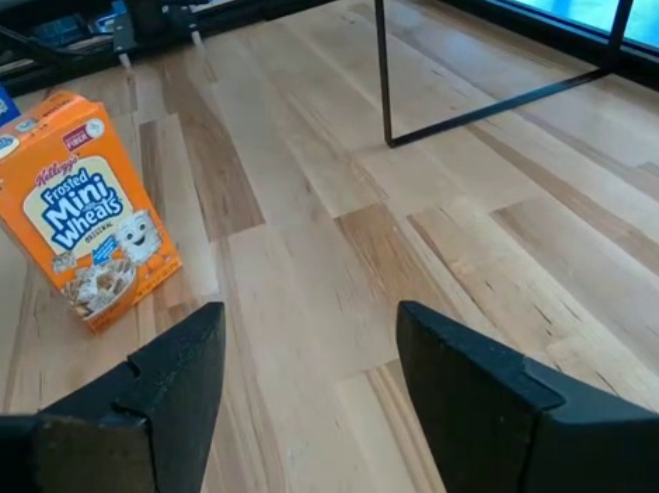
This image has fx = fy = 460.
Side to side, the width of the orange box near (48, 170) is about 7.3cm.
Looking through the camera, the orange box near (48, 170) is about 23.0cm away.
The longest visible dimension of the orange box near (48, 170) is 12.6cm.
